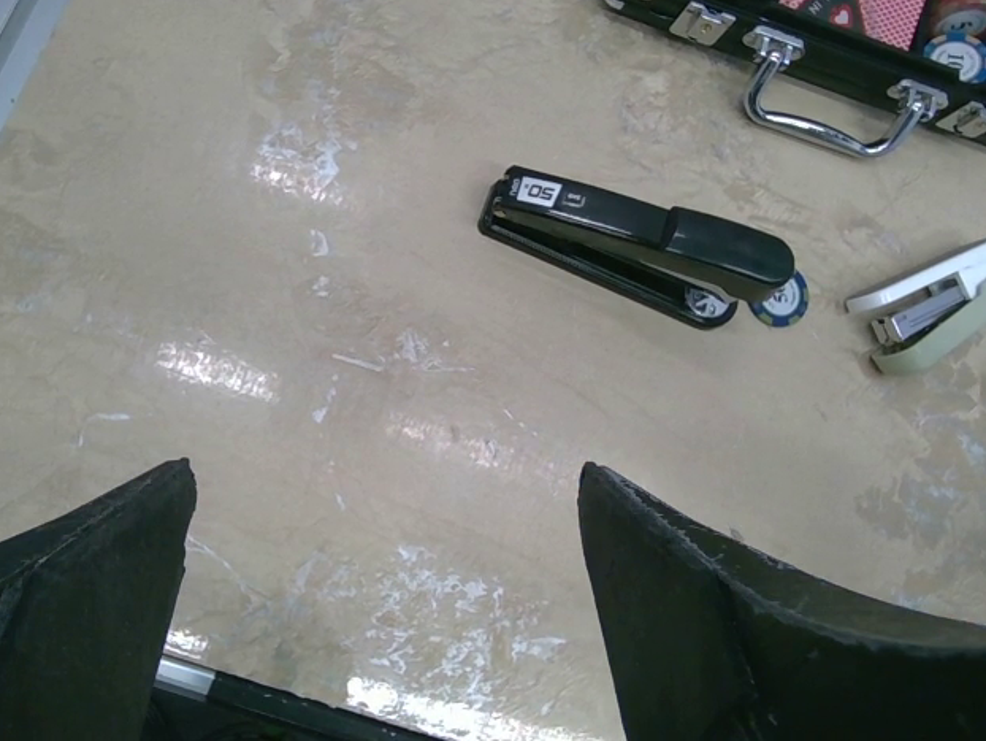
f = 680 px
For alignment with the stapler near <685, 261>, what lateral step should the arm take? Report lengths in cm. No need to be exact.
Answer:
Right 13 cm
Along the gripper's forward direction, how far do the fingertips have left to the stapler near <685, 261>? Report lengths in cm. No need to be exact.
Answer:
17 cm
